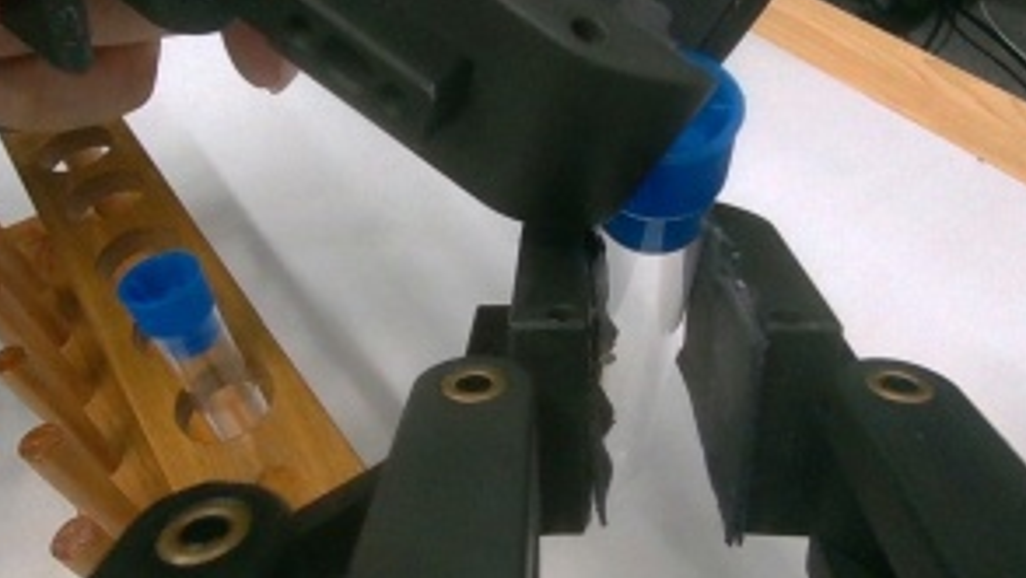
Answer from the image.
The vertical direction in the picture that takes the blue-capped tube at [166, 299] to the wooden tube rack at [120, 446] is down.
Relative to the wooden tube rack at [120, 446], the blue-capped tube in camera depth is closer.
